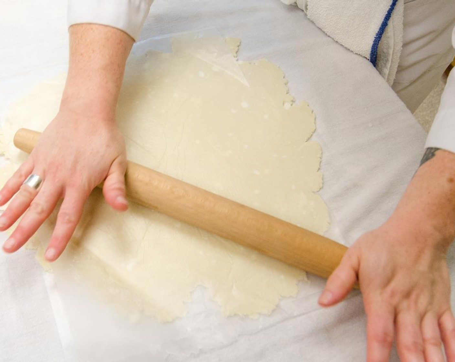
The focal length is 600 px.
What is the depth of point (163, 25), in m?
0.958
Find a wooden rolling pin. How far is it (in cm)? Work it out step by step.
Pixel: (223, 217)
Edges: (16, 135), (337, 262)
Size in the image = √((337 − 16)² + (262 − 135)²) = 345 px
Real size ≈ 41.0 cm
Depth = focal length × real size / size in the image = 600 × 41.0 / 345 = 71.3 cm
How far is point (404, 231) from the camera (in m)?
0.691
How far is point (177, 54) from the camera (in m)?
0.903
